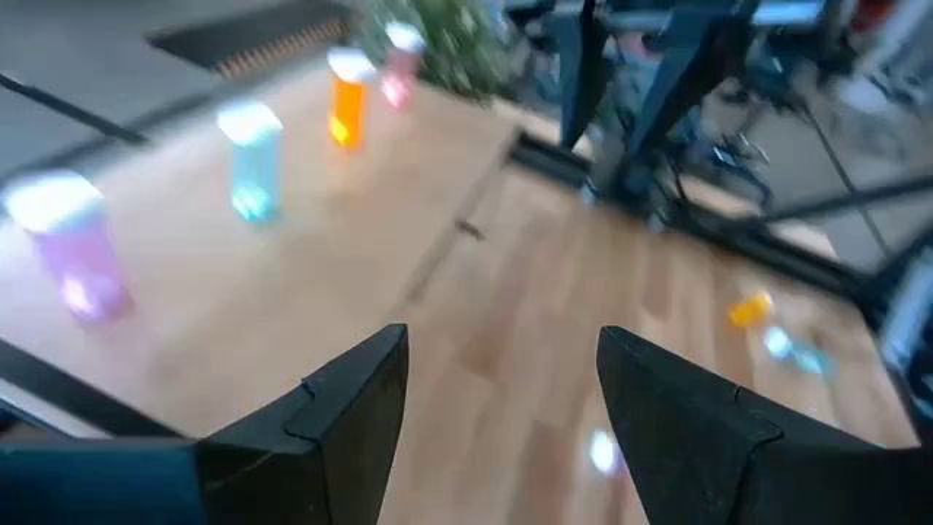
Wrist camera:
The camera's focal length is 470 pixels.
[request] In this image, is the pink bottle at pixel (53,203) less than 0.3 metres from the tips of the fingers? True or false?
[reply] true
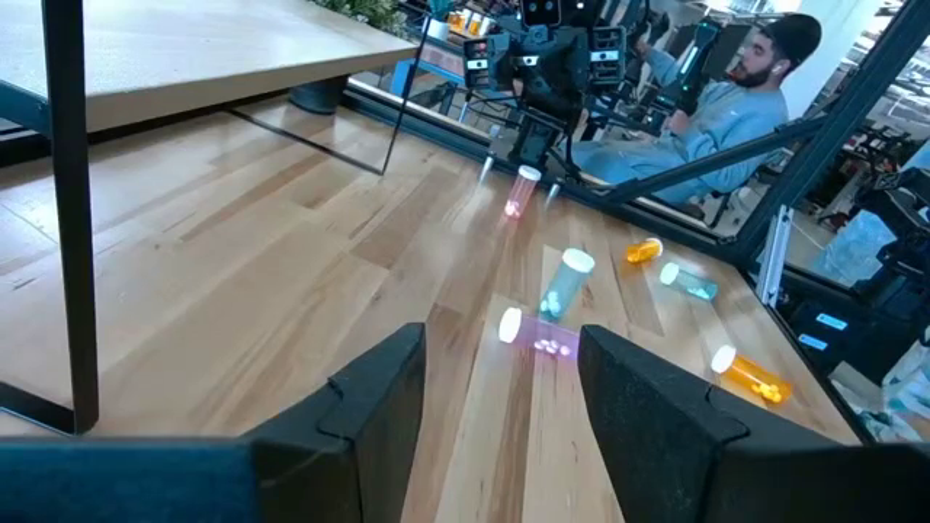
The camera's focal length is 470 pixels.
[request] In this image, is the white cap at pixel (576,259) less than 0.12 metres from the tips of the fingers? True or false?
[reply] false
